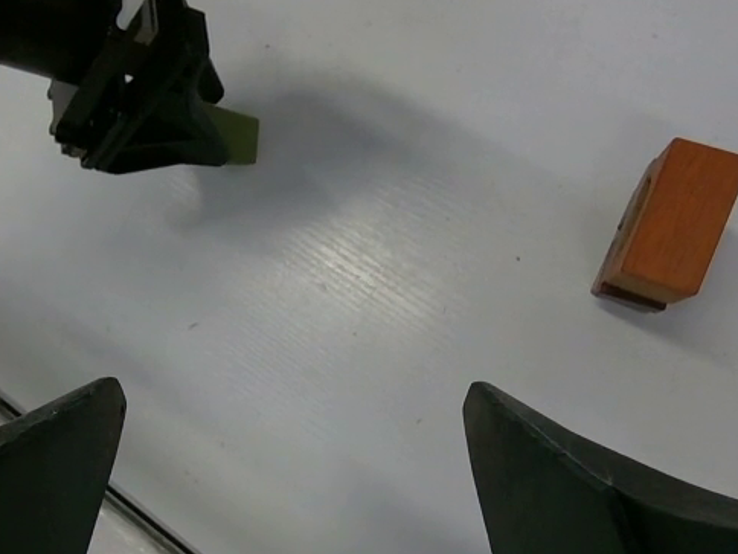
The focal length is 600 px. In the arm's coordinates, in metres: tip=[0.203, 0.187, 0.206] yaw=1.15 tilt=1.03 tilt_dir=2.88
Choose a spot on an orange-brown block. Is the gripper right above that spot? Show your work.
Orange-brown block: at (674, 223)
Where the gripper would land: (394, 397)
Error right in the picture ~ 0.124 m
Error up in the picture ~ 0.069 m
Picture right, in the arm's axes = (cos(yaw), sin(yaw)) = (cos(1.15), sin(1.15)) = (0.408, 0.913)
Picture up, in the arm's axes = (-sin(yaw), cos(yaw)) = (-0.913, 0.408)
Move = error right * picture right + error up * picture up = 0.124 * (0.408, 0.913) + 0.069 * (-0.913, 0.408) = (-0.012, 0.141) m
Goal = tip + move = (0.203, 0.187) + (-0.012, 0.141) = (0.191, 0.328) m
Distance to move = sqrt((-0.012)**2 + 0.141**2) = 0.142 m
Lined up (within 0.02 m)? 0.142 >= 0.02, so no
